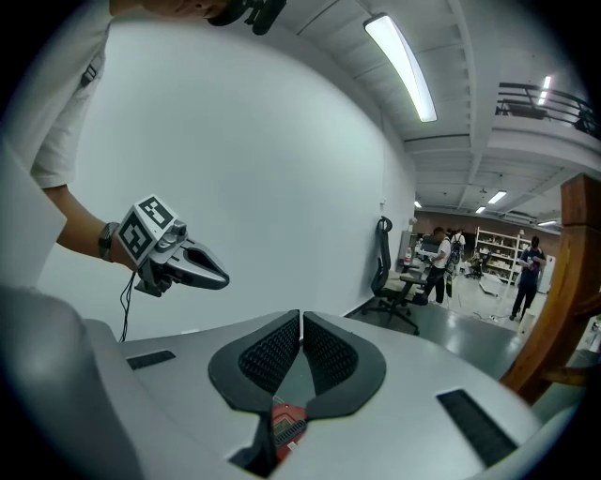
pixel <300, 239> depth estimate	0.85 m
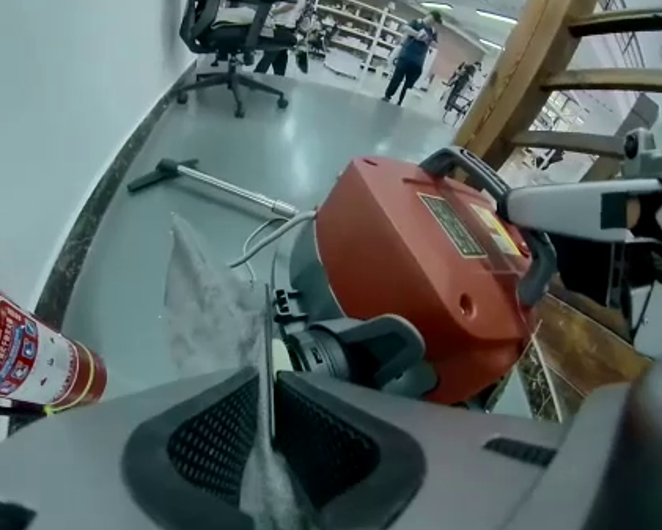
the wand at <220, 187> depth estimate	0.63 m
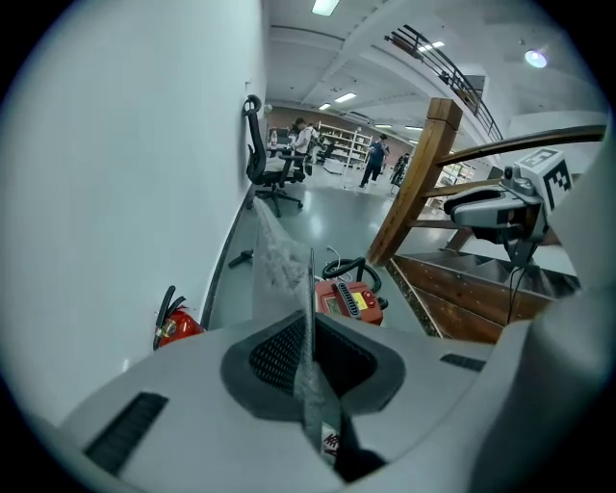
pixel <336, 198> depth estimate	2.31 m
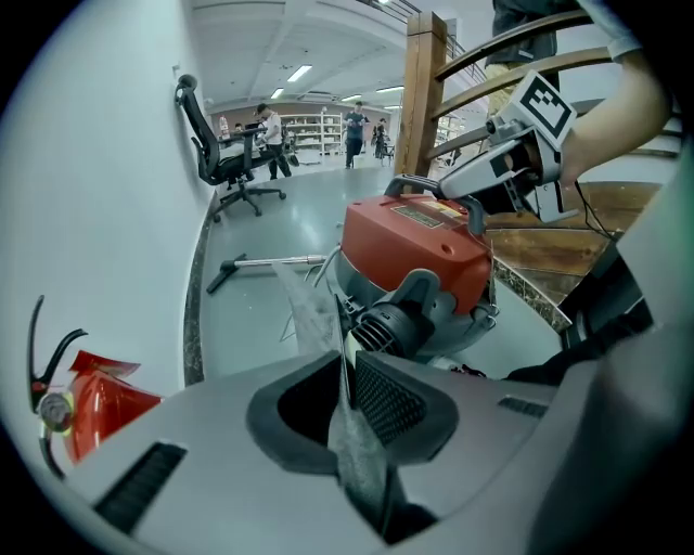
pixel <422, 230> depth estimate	0.16 m
